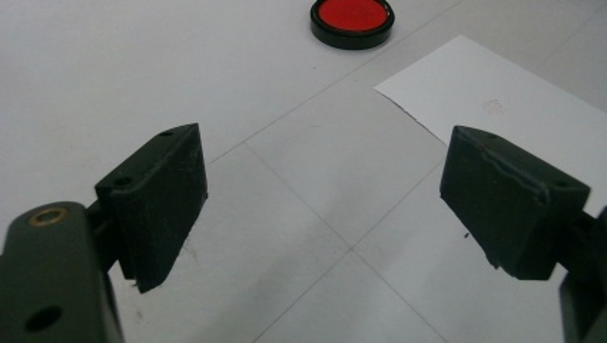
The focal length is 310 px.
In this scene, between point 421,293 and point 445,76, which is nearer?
point 421,293

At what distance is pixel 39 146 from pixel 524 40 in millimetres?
364

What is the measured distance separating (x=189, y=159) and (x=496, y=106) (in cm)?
21.0

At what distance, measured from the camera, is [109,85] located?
221 millimetres

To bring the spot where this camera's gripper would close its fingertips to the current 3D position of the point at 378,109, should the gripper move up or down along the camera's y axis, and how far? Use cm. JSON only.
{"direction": "up", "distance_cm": 3.8}

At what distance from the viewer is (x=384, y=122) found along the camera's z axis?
205 millimetres

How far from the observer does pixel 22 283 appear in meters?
0.049

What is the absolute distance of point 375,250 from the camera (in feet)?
0.515

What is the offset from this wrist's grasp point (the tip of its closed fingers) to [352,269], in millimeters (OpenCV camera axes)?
(19, 52, 44)

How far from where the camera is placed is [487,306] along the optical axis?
5.61 inches

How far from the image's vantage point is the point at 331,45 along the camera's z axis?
0.247 m

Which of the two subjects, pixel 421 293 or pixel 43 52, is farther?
pixel 43 52

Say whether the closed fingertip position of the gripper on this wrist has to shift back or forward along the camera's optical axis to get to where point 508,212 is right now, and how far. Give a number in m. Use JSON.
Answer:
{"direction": "back", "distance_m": 0.033}

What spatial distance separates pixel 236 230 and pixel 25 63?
220mm

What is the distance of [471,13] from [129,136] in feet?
0.979

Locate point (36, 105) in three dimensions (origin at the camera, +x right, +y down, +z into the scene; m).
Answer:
(-0.181, -0.045, 0.209)

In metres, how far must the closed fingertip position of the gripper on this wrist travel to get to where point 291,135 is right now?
0.093

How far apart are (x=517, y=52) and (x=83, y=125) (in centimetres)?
32.5

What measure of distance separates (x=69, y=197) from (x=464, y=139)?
0.641 ft

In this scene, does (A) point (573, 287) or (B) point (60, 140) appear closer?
(A) point (573, 287)

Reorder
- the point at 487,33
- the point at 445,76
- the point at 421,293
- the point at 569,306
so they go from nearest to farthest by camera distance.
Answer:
the point at 569,306 → the point at 421,293 → the point at 445,76 → the point at 487,33

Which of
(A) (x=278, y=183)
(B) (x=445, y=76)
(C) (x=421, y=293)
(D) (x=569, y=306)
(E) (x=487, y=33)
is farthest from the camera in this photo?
(E) (x=487, y=33)

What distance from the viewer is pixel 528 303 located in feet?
0.470

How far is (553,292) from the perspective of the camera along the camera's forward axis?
0.146m

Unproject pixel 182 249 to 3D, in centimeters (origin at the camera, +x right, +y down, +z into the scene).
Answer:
(-6.1, 3.9, 15.6)

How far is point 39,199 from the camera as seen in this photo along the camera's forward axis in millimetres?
170

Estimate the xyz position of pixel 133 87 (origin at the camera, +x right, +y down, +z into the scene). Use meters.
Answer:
(-0.121, -0.060, 0.220)
